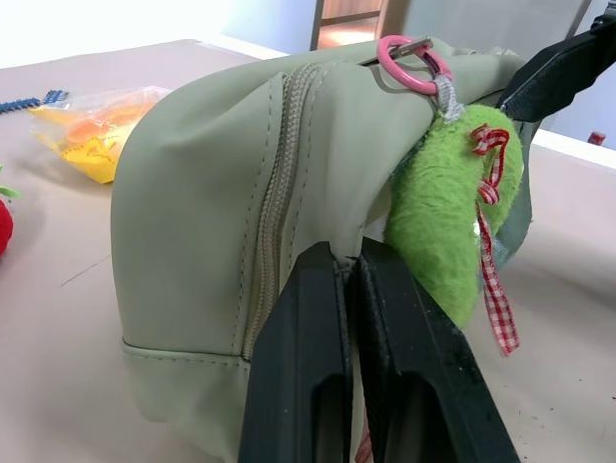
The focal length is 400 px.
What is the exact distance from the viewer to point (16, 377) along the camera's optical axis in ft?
0.605

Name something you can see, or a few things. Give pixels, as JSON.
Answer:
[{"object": "pink ring", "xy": [409, 67]}]

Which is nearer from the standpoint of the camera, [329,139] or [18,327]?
[329,139]

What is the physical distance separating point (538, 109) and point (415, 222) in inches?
3.87

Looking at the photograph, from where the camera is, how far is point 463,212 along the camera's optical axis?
0.091 m

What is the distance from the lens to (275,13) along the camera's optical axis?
951mm

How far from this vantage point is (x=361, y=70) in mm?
98

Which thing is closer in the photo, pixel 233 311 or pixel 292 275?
pixel 292 275

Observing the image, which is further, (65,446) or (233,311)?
(65,446)

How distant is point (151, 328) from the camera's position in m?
0.122

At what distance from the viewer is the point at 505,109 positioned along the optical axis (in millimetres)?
142

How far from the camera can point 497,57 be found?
14.5cm

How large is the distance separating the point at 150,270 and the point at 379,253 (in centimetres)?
6.7

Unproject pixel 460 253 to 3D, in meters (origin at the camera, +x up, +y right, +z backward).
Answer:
(-0.005, 0.034, -0.089)

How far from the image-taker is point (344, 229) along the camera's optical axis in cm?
8.6

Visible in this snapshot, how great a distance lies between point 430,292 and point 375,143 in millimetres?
36

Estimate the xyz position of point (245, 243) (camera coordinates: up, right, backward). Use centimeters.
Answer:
(-0.3, -1.7, -10.8)

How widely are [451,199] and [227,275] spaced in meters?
0.063
